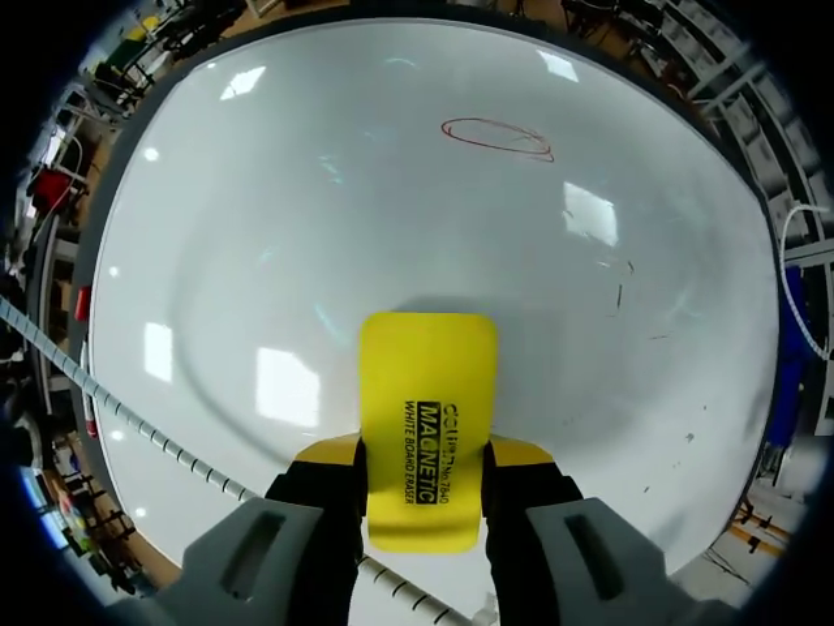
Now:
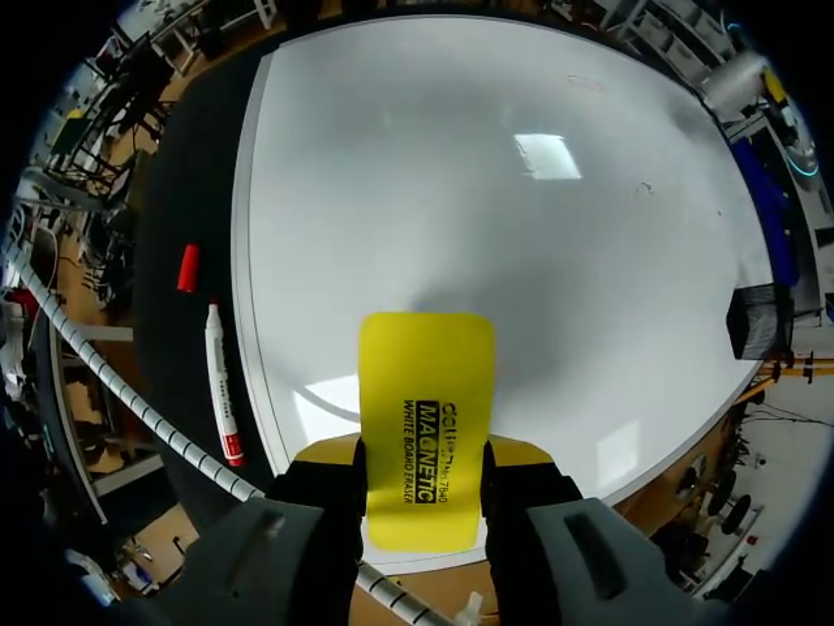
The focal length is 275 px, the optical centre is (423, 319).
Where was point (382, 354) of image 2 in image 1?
moved
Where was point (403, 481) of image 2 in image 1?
moved
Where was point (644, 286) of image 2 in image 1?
hidden
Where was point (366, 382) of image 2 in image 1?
moved
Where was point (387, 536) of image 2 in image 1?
moved
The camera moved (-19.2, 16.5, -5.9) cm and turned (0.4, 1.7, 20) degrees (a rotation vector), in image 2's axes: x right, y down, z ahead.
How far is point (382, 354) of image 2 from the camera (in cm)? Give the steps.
Match in image 1: it moved, so can't triangulate
Depth by eye ≈ 9.1 cm
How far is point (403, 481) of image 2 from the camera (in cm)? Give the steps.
Match in image 1: it moved, so can't triangulate
Depth by eye ≈ 8.6 cm
